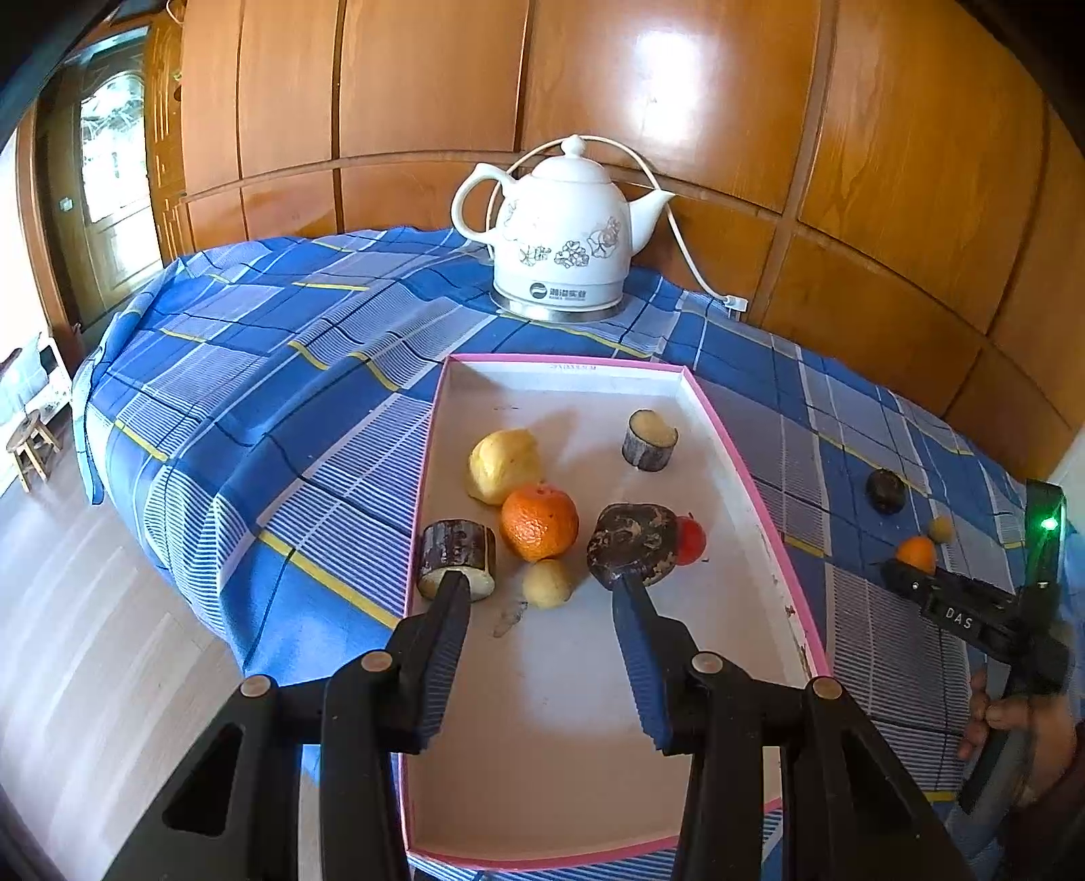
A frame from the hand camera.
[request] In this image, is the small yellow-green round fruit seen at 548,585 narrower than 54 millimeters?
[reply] Yes
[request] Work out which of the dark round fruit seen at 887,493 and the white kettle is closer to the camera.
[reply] The dark round fruit
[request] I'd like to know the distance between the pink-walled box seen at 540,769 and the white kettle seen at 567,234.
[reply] 404 millimeters
